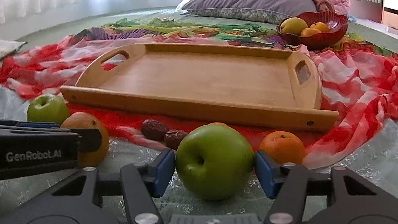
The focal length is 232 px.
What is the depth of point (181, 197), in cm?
16.8
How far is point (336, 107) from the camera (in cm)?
28.2
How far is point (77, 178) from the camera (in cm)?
7.6
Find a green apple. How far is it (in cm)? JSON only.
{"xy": [214, 161], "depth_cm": 12.6}
